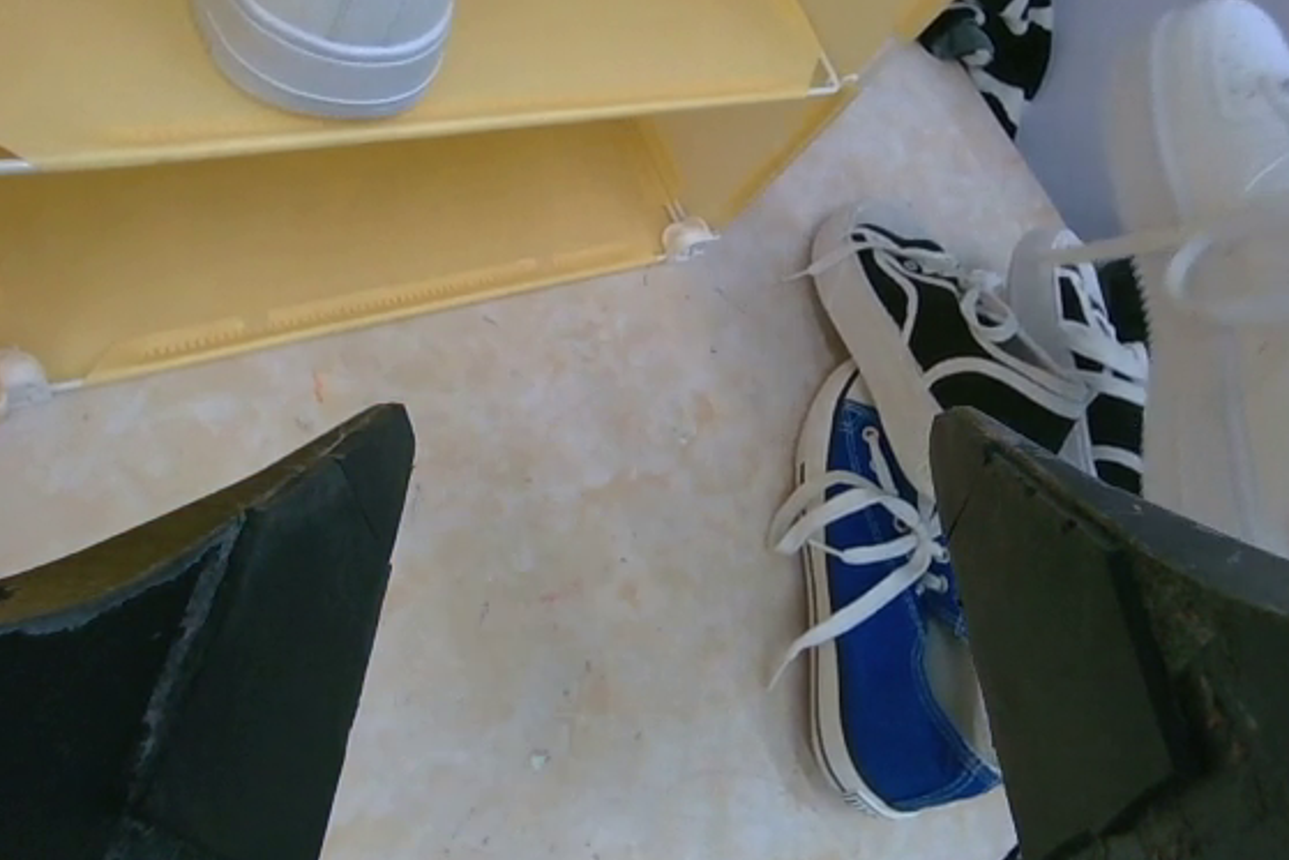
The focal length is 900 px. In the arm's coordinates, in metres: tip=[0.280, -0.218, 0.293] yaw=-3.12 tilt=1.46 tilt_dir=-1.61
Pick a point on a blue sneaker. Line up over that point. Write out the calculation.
Blue sneaker: pixel (902, 745)
Spot straight below the gripper: (379, 700)
Gap right in the image ≈ 0.220 m
Gap up in the image ≈ -0.010 m
Image right, in the arm's axes = (cos(yaw), sin(yaw)) = (cos(-3.12), sin(-3.12)) = (-1.000, -0.022)
Image up, in the arm's axes = (-sin(yaw), cos(yaw)) = (0.022, -1.000)
Move = gap right * image right + gap up * image up = 0.220 * (-1.000, -0.022) + (-0.010) * (0.022, -1.000) = (-0.220, 0.005) m
Target = tip + move = (0.280, -0.218) + (-0.220, 0.005) = (0.060, -0.213) m
Length of the move = sqrt((-0.220)^2 + 0.005^2) = 0.220 m
Lined up before moving (within 0.02 m)? 0.220 >= 0.02, so no
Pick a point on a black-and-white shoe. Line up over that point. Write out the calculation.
Black-and-white shoe: pixel (928, 326)
Spot straight below the gripper: (379, 700)
Gap right in the image ≈ 0.235 m
Gap up in the image ≈ 0.189 m
Image right, in the arm's axes = (cos(yaw), sin(yaw)) = (cos(-3.12), sin(-3.12)) = (-1.000, -0.022)
Image up, in the arm's axes = (-sin(yaw), cos(yaw)) = (0.022, -1.000)
Move = gap right * image right + gap up * image up = 0.235 * (-1.000, -0.022) + 0.189 * (0.022, -1.000) = (-0.231, -0.194) m
Target = tip + move = (0.280, -0.218) + (-0.231, -0.194) = (0.049, -0.412) m
Length of the move = sqrt((-0.231)^2 + (-0.194)^2) = 0.302 m
Lined up before moving (within 0.02 m)? 0.302 >= 0.02, so no
